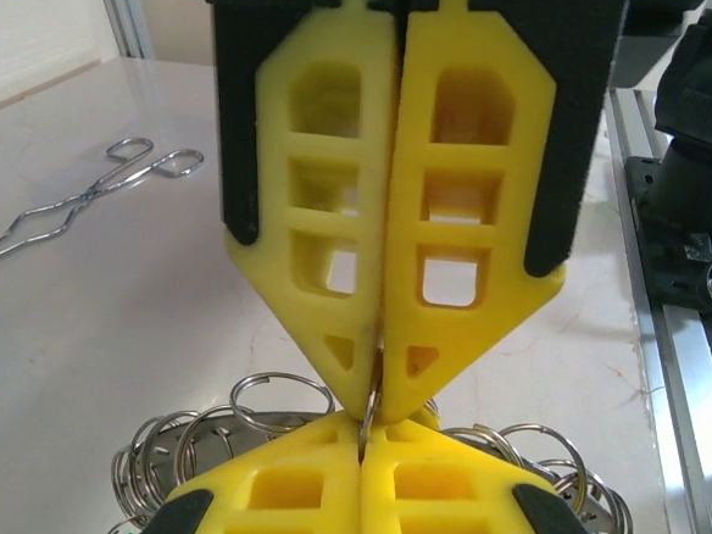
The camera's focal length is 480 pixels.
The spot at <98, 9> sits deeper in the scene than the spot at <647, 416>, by 47.4 cm.
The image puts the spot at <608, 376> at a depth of 27.3 cm.
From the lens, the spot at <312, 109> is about 7.1 cm away.
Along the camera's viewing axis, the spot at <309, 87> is 6.7 cm out.
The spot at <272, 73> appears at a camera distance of 6.5 cm.
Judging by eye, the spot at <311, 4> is 6.2 cm from the camera.
